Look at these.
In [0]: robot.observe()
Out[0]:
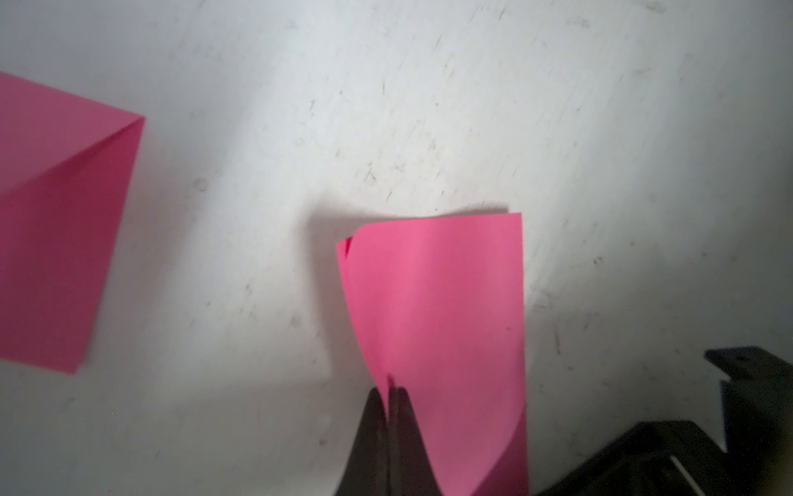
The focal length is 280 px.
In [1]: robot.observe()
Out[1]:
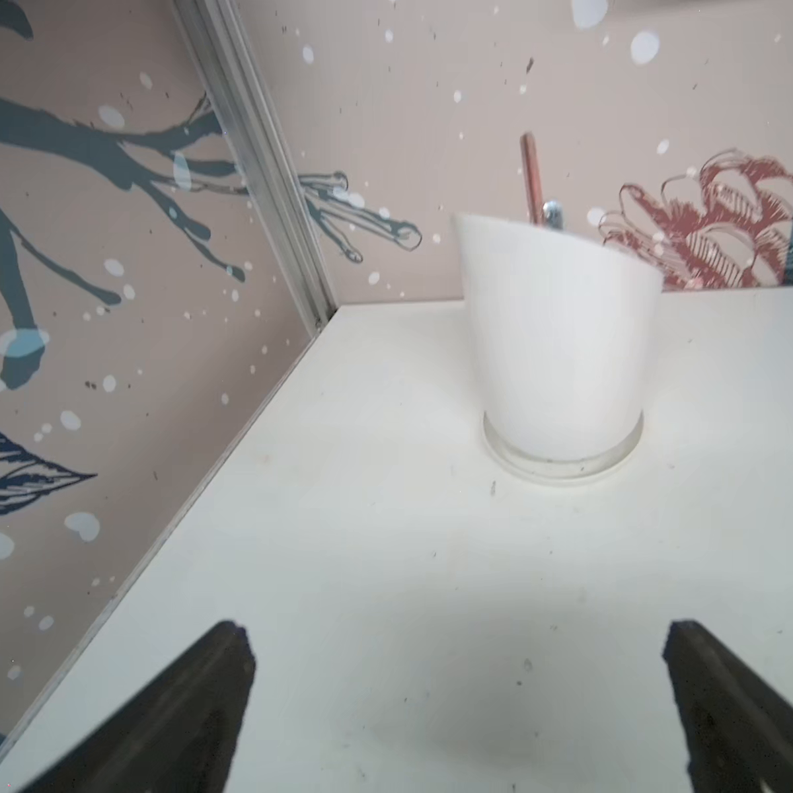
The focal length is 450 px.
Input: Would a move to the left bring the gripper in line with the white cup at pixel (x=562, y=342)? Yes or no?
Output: no
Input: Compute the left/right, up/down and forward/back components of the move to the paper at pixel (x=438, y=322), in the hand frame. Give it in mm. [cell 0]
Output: right: 15 mm / up: 26 mm / forward: 7 mm
